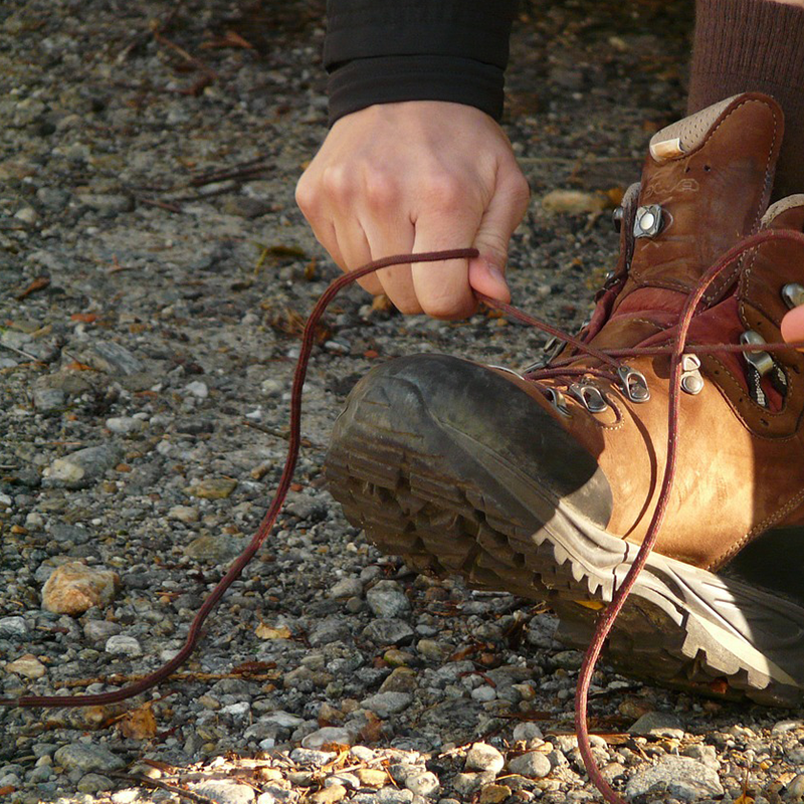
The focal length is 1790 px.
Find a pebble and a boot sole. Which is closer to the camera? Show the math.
Pebble: pixel (77, 588), depth: about 97.9 cm
Boot sole: pixel (554, 556), depth: about 83.7 cm
Depths: 83.7 < 97.9
Closer: boot sole
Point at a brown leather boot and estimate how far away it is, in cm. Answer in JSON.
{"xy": [607, 436], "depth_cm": 88.7}
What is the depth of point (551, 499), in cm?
84.1
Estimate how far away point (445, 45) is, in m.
0.95
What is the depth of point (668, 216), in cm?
98.7
